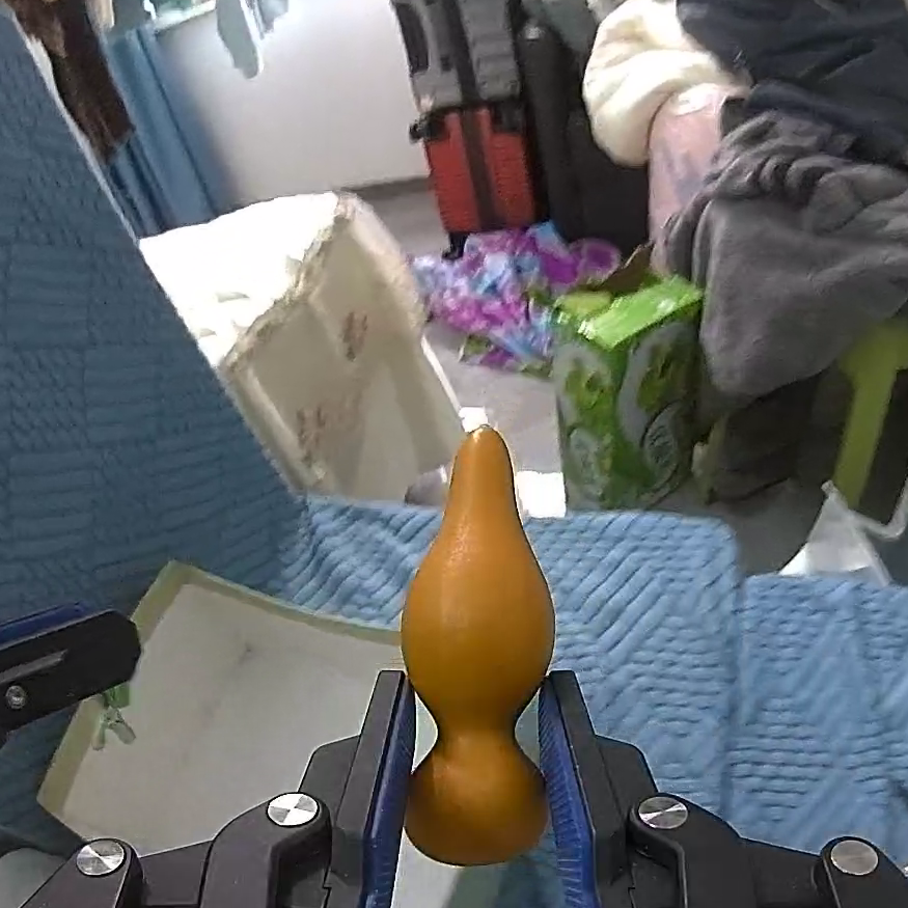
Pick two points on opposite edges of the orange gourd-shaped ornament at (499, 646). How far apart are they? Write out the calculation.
Actual size ≈ 2.8 cm
Opposite edges: (401, 646), (553, 646)
Apparent size = 553 - 401 = 152 px
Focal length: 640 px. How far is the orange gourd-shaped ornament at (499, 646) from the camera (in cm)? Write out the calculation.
Distance from the camera = focal length × actual size / apparent size = 640 × 2.8 / 152 = 11.8 cm
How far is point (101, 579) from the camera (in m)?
0.348
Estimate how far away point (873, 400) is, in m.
0.562
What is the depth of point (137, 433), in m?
0.370
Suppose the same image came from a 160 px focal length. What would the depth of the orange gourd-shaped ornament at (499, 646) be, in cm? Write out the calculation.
Distance from the camera = focal length × actual size / apparent size = 160 × 2.8 / 152 = 2.9 cm
